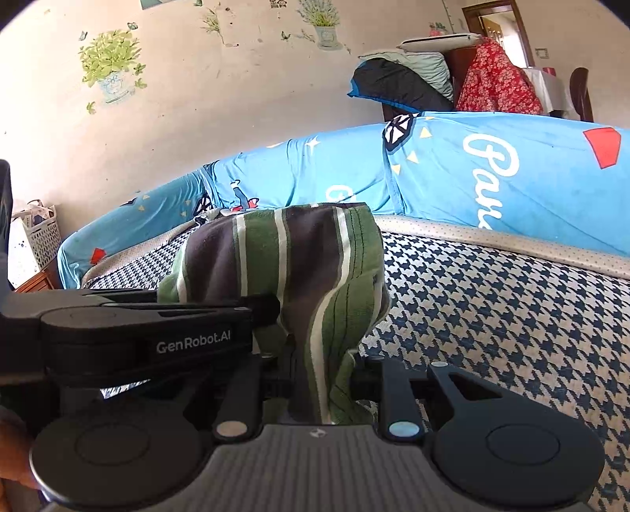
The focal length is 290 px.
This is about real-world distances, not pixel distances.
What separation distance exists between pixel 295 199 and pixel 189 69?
111.8 cm

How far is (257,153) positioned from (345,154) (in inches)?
12.71

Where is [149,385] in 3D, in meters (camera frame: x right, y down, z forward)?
(-0.053, 0.036, 0.077)

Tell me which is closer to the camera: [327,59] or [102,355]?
[102,355]

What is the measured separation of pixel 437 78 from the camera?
44.11 inches

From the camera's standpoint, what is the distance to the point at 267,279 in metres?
0.172

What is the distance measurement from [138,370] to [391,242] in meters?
0.405

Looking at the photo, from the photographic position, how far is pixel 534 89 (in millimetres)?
815

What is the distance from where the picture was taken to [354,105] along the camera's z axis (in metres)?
1.600

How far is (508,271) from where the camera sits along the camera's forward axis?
292 millimetres

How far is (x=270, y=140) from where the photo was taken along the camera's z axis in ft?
4.705

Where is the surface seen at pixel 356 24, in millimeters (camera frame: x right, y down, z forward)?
(268, -1669, 1428)

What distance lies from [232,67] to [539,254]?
156.3 centimetres

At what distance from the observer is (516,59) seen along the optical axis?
108.4 centimetres

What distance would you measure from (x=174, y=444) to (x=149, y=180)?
146.4cm

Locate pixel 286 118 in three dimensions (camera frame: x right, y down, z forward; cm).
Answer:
(-16.8, -84.3, 143.6)

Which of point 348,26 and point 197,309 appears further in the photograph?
point 348,26

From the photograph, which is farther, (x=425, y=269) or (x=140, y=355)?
(x=425, y=269)

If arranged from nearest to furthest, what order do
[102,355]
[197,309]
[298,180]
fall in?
[102,355]
[197,309]
[298,180]

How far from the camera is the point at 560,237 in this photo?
28.8 centimetres

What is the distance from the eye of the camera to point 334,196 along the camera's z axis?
1.895ft

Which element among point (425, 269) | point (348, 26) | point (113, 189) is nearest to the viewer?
point (425, 269)

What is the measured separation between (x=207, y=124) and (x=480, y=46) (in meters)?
1.346
